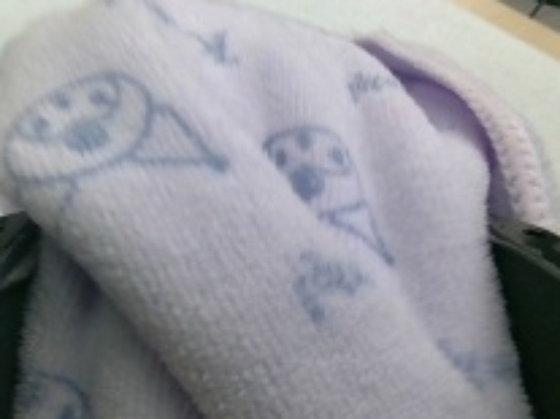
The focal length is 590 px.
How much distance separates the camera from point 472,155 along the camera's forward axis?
0.105 metres

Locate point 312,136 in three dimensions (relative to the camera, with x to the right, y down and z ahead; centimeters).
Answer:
(0.4, -1.0, 8.6)

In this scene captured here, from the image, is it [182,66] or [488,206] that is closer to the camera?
[182,66]

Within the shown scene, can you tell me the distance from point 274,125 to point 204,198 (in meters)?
0.020

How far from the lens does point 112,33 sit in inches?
3.13

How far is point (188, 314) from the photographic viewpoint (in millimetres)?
66

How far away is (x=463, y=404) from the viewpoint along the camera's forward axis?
0.251ft

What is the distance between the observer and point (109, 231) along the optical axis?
0.221 feet

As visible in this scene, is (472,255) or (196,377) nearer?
(196,377)

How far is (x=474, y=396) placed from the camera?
0.078 metres

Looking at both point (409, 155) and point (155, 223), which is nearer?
point (155, 223)

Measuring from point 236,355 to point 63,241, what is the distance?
25 millimetres

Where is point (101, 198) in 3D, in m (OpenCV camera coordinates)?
(-0.021, -0.001, 0.068)

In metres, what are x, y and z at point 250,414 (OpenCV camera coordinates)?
(-0.004, 0.023, 0.066)

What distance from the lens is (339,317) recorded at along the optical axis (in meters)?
0.072

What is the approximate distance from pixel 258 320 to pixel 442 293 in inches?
1.26

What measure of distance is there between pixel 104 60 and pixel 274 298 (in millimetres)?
39

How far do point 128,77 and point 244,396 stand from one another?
43 millimetres

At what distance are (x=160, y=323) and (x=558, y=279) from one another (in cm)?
5.2

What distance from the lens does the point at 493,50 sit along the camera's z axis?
39.7 centimetres

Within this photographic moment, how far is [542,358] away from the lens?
8.4 centimetres
